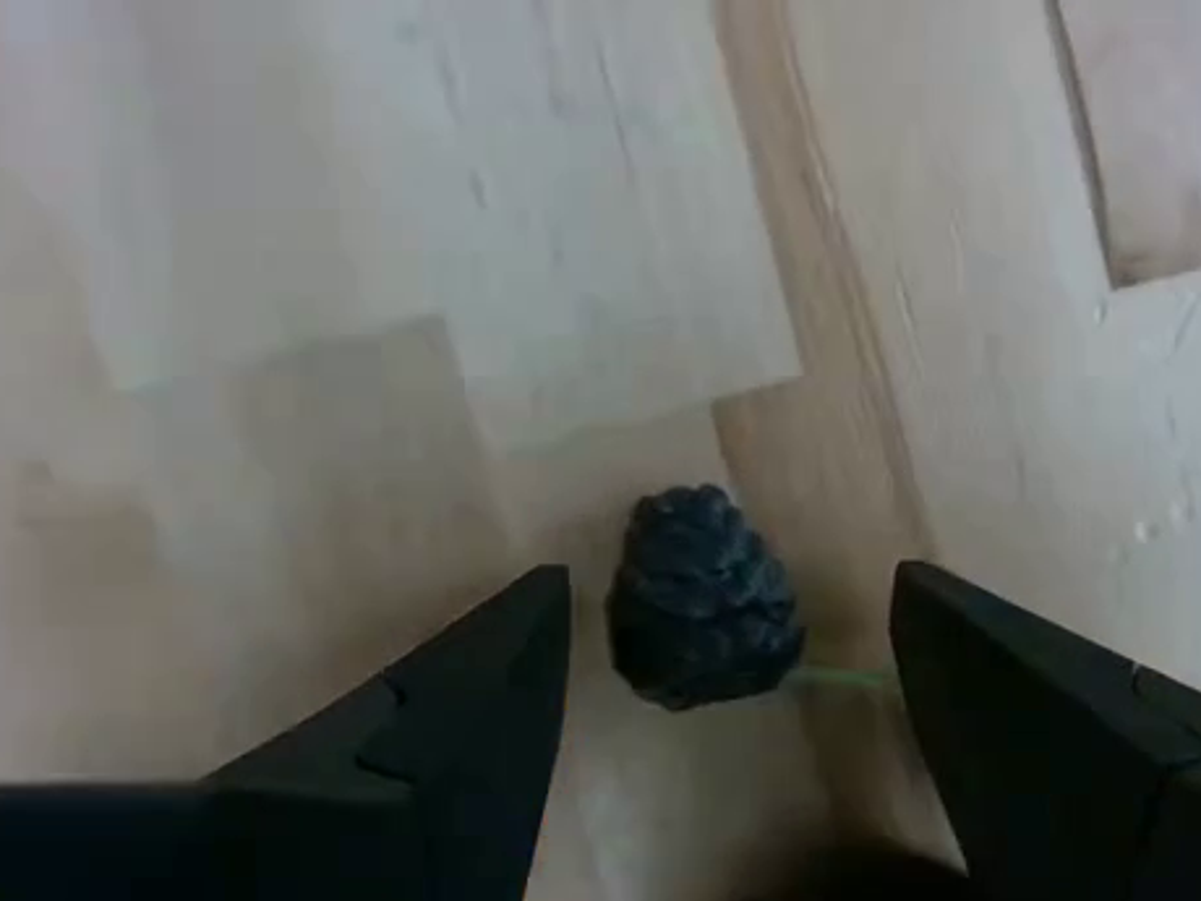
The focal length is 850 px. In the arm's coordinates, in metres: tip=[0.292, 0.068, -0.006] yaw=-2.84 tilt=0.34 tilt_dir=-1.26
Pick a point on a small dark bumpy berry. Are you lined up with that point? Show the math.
Small dark bumpy berry: pixel (706, 601)
Going straight down, the gripper lands at: (750, 611)
Offset right in the image: about -0.005 m
Offset up in the image: about 0.003 m
Image right, in the arm's axes = (cos(yaw), sin(yaw)) = (cos(-2.84), sin(-2.84)) = (-0.955, -0.297)
Image up, in the arm's axes = (-sin(yaw), cos(yaw)) = (0.297, -0.955)
Move = offset right * image right + offset up * image up = -0.005 * (-0.955, -0.297) + 0.003 * (0.297, -0.955) = (0.006, -0.001) m
Target = tip + move = (0.292, 0.068) + (0.006, -0.001) = (0.298, 0.067) m
Length of the move = sqrt(0.006^2 + (-0.001)^2) = 0.006 m
Lined up (within 0.02 m)? 0.006 < 0.02, so yes
